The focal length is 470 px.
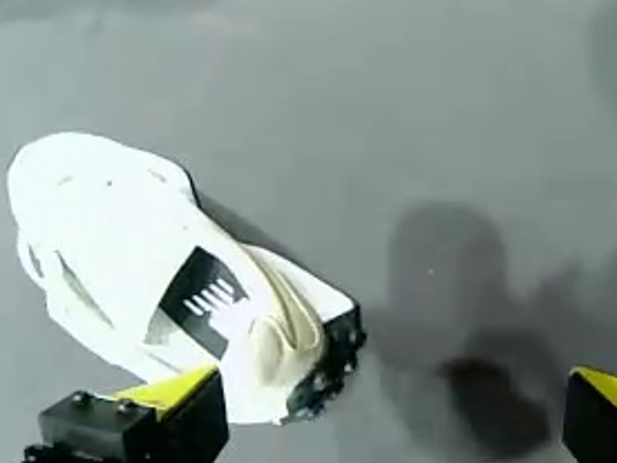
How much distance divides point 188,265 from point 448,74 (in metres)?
0.209

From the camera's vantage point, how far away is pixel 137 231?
0.812 feet

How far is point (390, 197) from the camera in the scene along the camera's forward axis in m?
0.295

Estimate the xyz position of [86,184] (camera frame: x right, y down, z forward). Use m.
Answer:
(-0.137, -0.026, 0.265)

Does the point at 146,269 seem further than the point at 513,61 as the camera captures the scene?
No

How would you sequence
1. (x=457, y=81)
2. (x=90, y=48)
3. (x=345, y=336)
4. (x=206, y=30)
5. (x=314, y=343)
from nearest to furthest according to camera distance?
1. (x=314, y=343)
2. (x=345, y=336)
3. (x=457, y=81)
4. (x=206, y=30)
5. (x=90, y=48)

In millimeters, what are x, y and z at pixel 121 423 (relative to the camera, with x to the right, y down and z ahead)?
(-35, 33, 75)

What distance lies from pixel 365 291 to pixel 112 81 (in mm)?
279

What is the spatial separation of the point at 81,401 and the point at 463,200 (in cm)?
25.1

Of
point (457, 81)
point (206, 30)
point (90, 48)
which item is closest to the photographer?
point (457, 81)

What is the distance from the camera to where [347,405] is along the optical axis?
280 mm

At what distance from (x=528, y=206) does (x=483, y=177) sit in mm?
34

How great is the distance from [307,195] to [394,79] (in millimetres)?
99

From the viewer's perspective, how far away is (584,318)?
0.819ft

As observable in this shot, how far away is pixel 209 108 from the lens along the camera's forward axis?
34.2cm

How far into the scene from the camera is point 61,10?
0.420m

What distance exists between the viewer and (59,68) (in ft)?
1.312

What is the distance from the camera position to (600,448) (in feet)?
0.265

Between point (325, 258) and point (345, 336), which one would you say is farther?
point (325, 258)

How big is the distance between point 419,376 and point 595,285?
124 mm

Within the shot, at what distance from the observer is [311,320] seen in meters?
0.241

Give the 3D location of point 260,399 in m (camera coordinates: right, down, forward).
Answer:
(-0.023, 0.073, 0.199)

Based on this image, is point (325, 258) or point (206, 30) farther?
point (206, 30)
